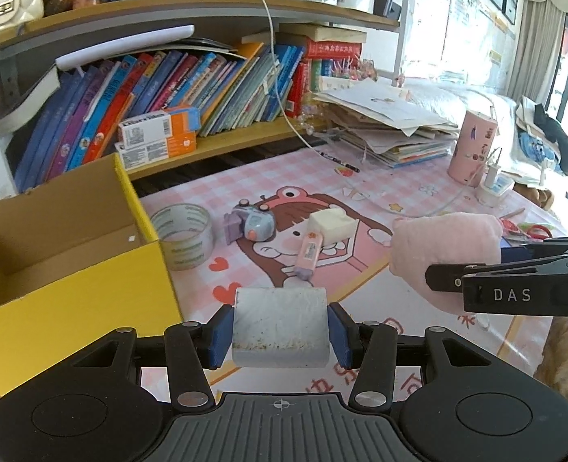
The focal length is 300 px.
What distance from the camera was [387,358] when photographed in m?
0.076

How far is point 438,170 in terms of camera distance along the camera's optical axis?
2.103 ft

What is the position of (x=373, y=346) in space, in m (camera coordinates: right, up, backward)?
(0.027, -0.035, -0.084)

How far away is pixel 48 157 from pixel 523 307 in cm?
62.0

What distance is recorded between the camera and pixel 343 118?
0.655 m

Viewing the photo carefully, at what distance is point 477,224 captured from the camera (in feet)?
0.614

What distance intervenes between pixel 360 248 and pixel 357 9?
1.766 ft

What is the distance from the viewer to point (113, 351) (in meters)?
0.080

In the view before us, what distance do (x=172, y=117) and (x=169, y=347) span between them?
1.568 ft

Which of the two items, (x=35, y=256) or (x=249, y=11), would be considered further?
(x=249, y=11)

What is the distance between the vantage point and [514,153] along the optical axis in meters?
1.859

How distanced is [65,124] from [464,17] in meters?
2.098

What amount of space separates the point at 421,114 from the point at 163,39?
54.9cm

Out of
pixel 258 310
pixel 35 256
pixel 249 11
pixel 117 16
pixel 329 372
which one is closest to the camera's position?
pixel 258 310

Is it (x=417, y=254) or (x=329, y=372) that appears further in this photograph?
(x=329, y=372)

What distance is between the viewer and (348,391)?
0.810 ft

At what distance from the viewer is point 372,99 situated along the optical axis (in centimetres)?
62.7

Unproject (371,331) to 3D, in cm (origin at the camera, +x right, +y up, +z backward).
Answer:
(3.1, -3.5, -10.0)

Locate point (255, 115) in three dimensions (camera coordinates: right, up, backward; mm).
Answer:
(-64, 260, -648)

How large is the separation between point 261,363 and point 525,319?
0.387m

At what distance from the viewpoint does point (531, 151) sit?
1913 mm

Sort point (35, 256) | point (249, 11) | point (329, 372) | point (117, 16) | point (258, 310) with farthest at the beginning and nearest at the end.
point (249, 11) > point (117, 16) > point (35, 256) > point (329, 372) > point (258, 310)
